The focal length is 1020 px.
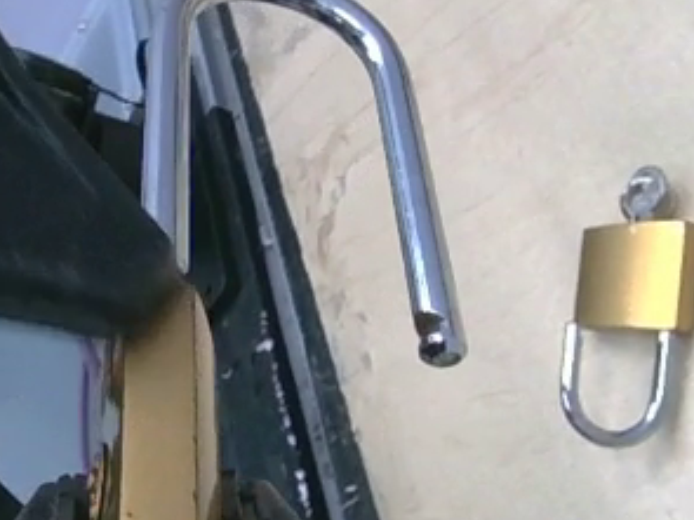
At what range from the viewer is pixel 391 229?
1.408 feet

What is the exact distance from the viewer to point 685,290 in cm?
30.2

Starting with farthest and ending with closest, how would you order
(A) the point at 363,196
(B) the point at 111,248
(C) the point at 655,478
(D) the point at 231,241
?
(D) the point at 231,241, (A) the point at 363,196, (C) the point at 655,478, (B) the point at 111,248

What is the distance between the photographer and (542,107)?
375 millimetres

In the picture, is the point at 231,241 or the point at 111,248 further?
the point at 231,241

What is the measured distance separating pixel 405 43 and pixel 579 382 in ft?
0.603

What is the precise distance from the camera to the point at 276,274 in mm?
489

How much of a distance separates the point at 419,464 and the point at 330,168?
0.504 feet

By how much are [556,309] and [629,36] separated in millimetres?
92

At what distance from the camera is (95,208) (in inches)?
4.60

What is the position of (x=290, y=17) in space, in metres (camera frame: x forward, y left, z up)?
(0.541, 0.031, 0.128)

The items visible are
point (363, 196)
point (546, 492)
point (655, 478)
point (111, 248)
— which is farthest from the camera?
point (363, 196)

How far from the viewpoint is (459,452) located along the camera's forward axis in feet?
1.205

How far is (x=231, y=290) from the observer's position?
0.510m

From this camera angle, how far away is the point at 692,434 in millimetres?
299

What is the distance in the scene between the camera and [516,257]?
36.8cm

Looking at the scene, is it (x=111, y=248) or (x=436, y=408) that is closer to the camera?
(x=111, y=248)

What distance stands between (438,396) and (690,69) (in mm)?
139

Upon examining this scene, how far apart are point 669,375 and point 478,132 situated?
0.430ft

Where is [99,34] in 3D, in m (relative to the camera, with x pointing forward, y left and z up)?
(0.770, 0.192, 0.175)

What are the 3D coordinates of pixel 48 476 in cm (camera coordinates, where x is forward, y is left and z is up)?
(64.2, 19.4, -14.1)

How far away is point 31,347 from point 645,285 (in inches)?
20.70
